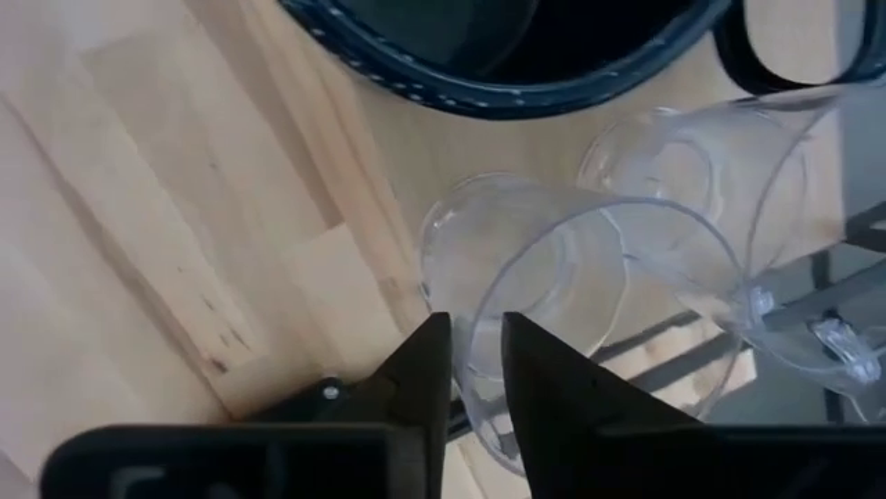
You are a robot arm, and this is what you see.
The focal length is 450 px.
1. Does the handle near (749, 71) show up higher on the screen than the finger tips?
Yes.
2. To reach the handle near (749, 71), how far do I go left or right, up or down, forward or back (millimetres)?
Approximately 222 mm to the right, 66 mm up and 269 mm forward.
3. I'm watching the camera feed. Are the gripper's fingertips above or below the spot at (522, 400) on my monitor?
In the picture, the gripper's fingertips are above the spot at (522, 400).
